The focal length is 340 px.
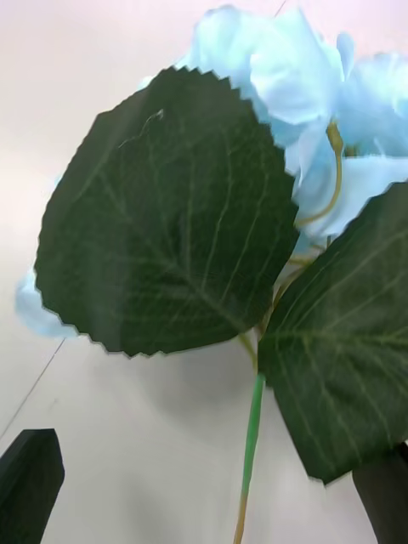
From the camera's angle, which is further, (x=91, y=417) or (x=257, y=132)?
(x=91, y=417)

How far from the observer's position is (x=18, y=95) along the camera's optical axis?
0.759 feet

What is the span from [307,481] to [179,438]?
0.057 metres

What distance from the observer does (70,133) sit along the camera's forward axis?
210mm

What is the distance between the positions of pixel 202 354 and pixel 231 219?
0.289 ft

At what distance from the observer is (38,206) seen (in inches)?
8.09

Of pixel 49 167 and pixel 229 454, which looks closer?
pixel 229 454

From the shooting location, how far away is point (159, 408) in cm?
16.0

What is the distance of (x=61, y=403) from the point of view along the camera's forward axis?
17.6 cm

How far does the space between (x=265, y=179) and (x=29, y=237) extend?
0.548ft

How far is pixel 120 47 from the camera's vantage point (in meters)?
0.213

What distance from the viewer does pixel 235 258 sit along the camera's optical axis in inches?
3.73

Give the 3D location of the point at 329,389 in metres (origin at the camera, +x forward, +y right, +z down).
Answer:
(0.072, 0.028, 0.025)

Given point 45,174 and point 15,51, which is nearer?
point 45,174

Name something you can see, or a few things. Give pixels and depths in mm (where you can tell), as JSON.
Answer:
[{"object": "bloom", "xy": [289, 76]}, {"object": "stem", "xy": [251, 450], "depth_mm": 144}]

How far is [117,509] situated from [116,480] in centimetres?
1.2

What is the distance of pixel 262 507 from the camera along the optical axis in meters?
0.140

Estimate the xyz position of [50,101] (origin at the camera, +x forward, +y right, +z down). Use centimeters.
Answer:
(22.1, -10.0, -11.5)
